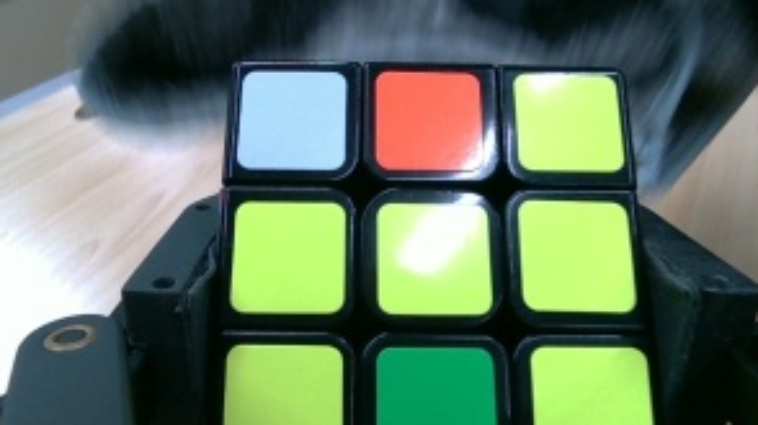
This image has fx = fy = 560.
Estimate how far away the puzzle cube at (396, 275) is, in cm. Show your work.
True size ≈ 5.6 cm
Endpoints: (220, 275), (640, 275)
Size in pixels = 640 − 220 = 420 px
Depth = focal length × true size ÷ size in pixels = 560 × 5.6 ÷ 420 = 7.5 cm
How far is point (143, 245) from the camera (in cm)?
29.4
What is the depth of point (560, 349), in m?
0.07
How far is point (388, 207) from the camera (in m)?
0.08
